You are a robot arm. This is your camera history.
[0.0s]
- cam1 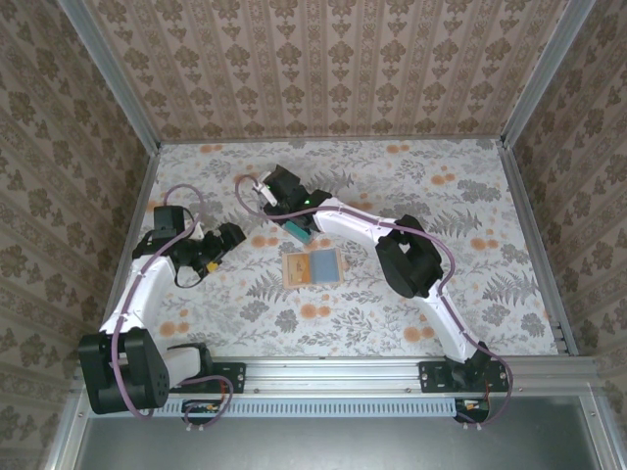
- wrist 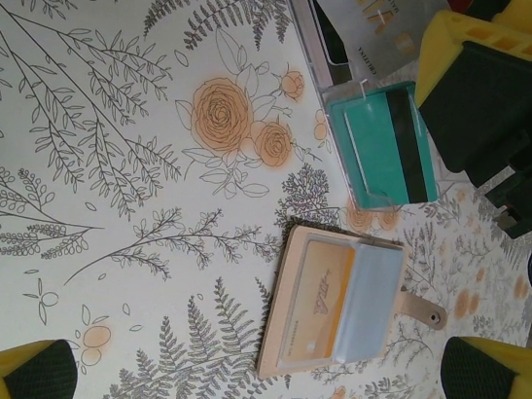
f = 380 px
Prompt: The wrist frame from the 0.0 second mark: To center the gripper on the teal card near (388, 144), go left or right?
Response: Right.

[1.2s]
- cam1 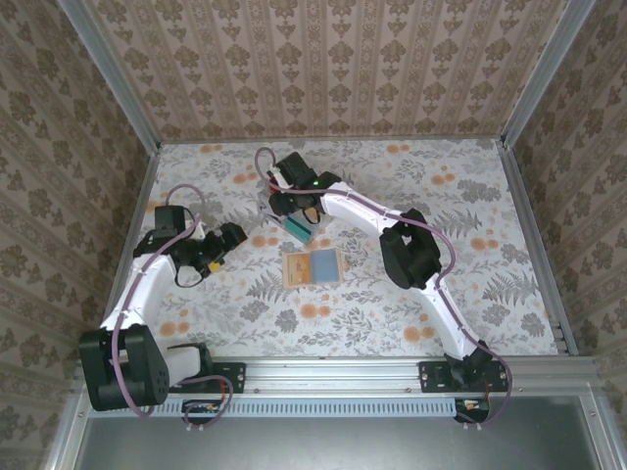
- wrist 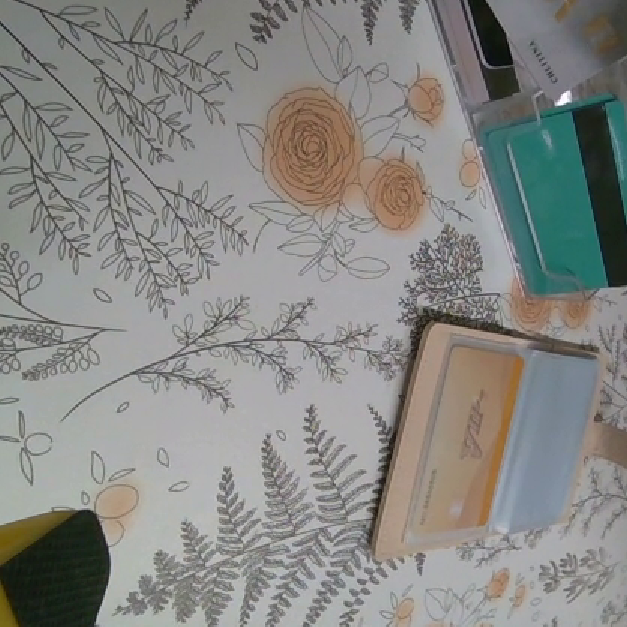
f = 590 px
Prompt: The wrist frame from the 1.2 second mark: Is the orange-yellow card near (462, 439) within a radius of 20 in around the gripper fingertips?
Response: Yes.

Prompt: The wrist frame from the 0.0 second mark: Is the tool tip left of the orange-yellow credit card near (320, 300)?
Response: Yes.

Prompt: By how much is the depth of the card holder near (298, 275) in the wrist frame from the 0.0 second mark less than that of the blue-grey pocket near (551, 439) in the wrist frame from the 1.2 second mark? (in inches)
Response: 2.3 in.

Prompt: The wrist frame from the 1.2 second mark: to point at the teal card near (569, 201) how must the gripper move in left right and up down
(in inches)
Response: Right: 3.1 in, up: 0.4 in.

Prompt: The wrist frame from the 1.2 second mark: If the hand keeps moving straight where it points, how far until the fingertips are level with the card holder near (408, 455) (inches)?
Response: 5.1 in.

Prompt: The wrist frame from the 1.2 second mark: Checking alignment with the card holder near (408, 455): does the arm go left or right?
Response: Right.

